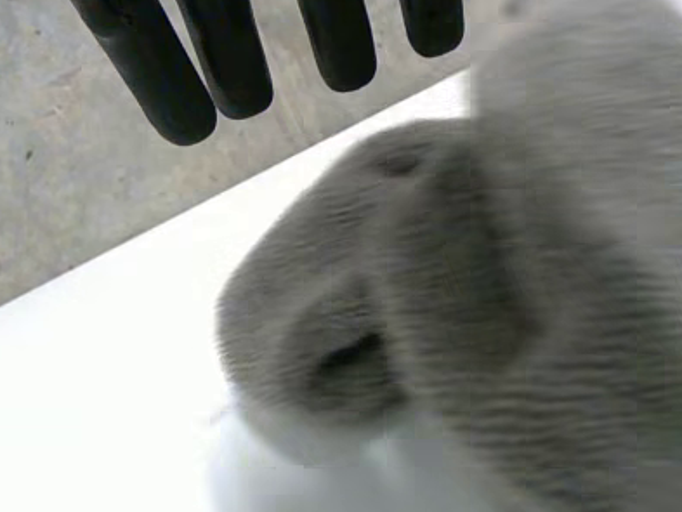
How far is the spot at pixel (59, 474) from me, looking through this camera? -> 30.8 centimetres
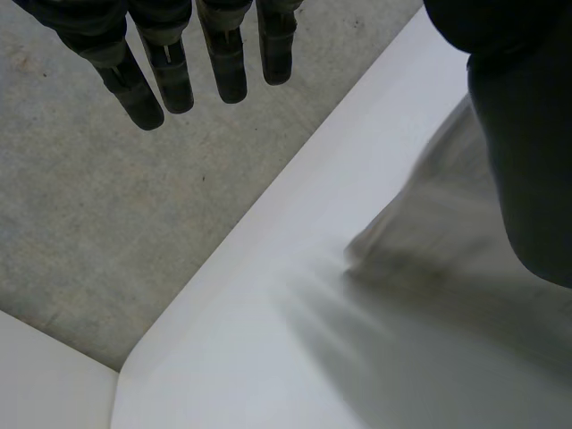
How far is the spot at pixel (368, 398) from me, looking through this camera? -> 21.9 centimetres
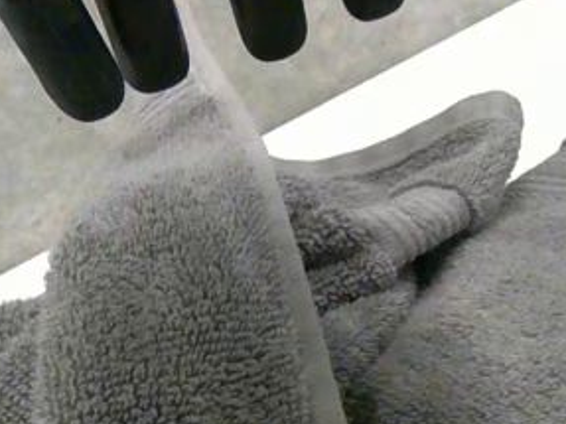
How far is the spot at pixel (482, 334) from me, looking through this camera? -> 20.7 centimetres
